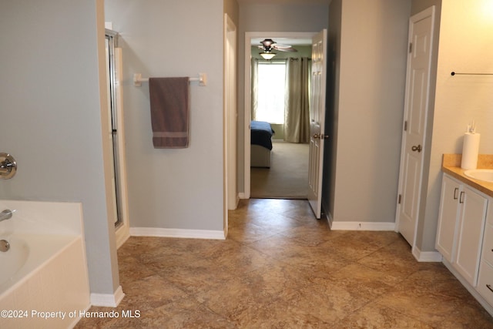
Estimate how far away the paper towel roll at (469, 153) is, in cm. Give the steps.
Opposite edges: (472, 132), (468, 170)
Physical size ≈ 27.8 cm
Apparent size = sqrt((472 - 468)^2 + (170 - 132)^2) = 38 px
Focal length ≈ 400 px
Depth = focal length * physical size / apparent size = 400 * 27.8 / 38 = 292.6 cm
